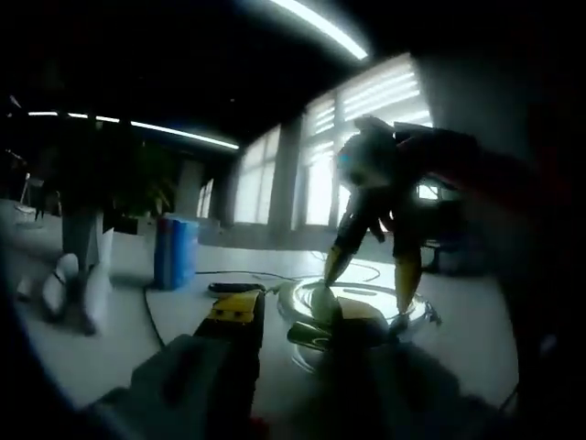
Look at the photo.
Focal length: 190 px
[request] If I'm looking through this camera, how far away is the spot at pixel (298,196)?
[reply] Estimated at 259.3 centimeters.
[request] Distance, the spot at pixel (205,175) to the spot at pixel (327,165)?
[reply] They're about 389.4 centimeters apart.
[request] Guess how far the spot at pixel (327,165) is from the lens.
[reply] Roughly 223.0 centimeters from the viewpoint.
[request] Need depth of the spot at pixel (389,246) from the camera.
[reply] 143.4 centimeters from the camera.
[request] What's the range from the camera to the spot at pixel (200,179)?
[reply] Maybe 473.0 centimeters.
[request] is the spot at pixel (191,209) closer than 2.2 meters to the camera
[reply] No
